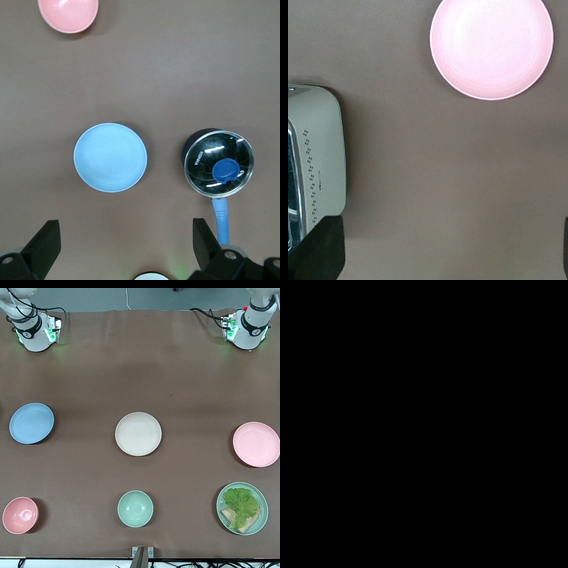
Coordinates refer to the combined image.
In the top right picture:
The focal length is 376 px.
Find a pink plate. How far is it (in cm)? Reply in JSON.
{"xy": [493, 38], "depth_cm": 62.5}
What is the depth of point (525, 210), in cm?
68.6
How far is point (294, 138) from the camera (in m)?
0.490
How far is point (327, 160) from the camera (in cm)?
58.2
